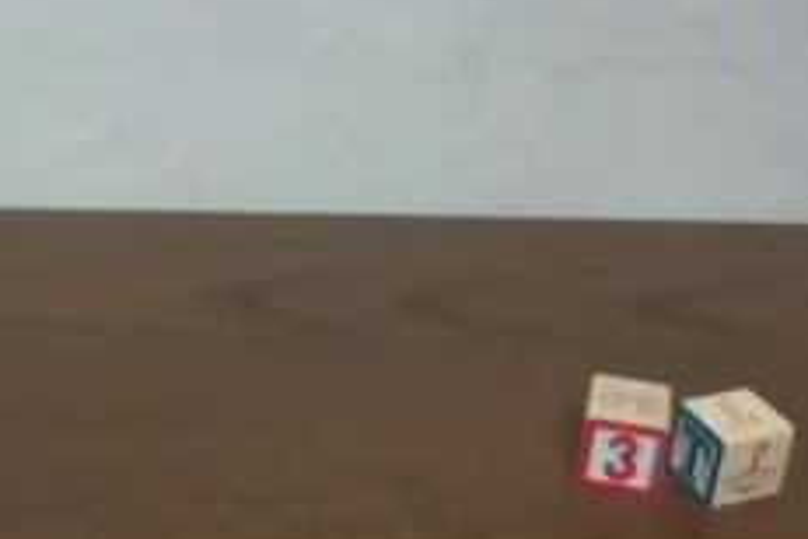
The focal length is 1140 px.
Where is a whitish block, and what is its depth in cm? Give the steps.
Position in the image: (729, 432)
Endpoints: (673, 448), (788, 448)
Apparent size = 788 - 673 = 115 px
Actual size ≈ 3.9 cm
Distance from the camera = focal length × actual size / apparent size = 1140 × 3.9 / 115 = 38.7 cm
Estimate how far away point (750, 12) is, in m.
0.56
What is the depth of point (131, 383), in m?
0.46
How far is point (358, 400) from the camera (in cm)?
45.5
